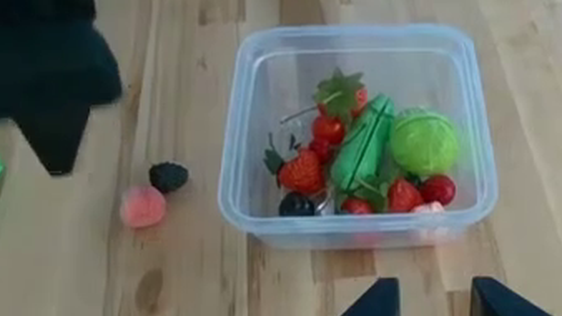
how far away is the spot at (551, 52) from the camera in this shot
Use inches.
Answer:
about 18 inches
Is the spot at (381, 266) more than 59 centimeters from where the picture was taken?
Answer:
no
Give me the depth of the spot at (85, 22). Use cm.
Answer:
about 26 centimeters
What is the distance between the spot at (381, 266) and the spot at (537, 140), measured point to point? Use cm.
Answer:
about 17 centimeters
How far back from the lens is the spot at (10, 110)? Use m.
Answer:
about 0.25 meters
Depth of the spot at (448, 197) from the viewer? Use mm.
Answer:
about 365 millimeters
